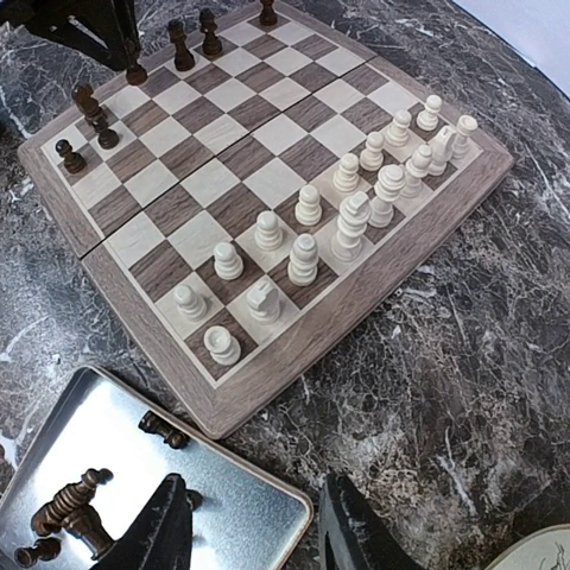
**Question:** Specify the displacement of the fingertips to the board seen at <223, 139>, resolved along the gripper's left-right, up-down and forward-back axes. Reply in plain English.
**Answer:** Travel 2.3 centimetres left, 6.2 centimetres up and 22.9 centimetres forward.

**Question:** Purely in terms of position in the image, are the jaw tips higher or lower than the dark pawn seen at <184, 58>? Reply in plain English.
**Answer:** In the image, the jaw tips appear lower than the dark pawn seen at <184, 58>.

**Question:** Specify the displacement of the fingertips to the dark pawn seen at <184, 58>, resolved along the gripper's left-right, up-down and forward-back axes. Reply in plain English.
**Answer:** Travel 5.9 centimetres left, 12.8 centimetres up and 28.6 centimetres forward.

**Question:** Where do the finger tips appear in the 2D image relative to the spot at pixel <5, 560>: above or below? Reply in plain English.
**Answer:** The finger tips appear above the spot at pixel <5, 560> in the 2D image.

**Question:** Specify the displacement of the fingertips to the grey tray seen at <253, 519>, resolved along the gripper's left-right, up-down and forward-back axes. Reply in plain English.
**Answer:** Travel 0.1 centimetres left, 12.5 centimetres down and 6.9 centimetres forward.

